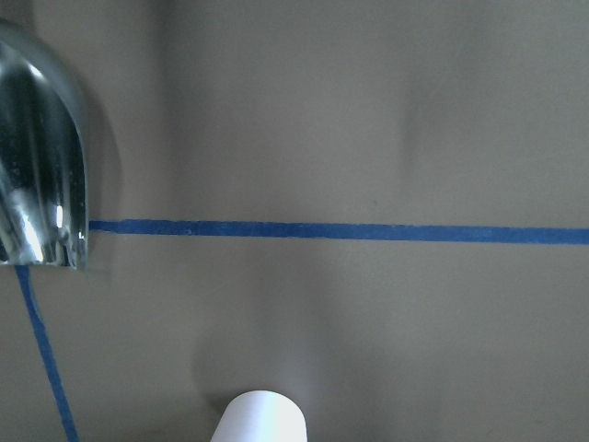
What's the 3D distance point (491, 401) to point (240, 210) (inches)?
8.2in
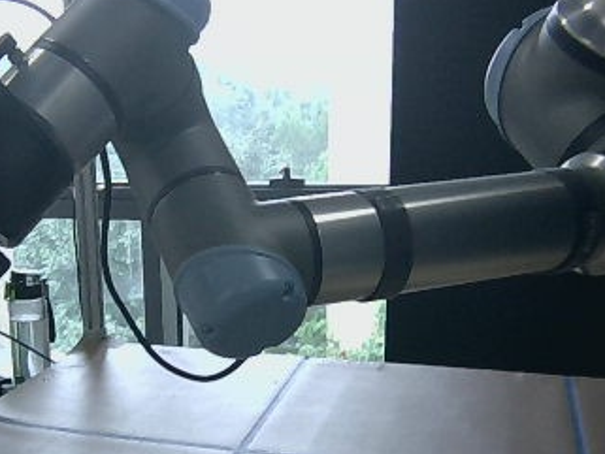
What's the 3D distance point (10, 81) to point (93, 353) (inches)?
41.5in
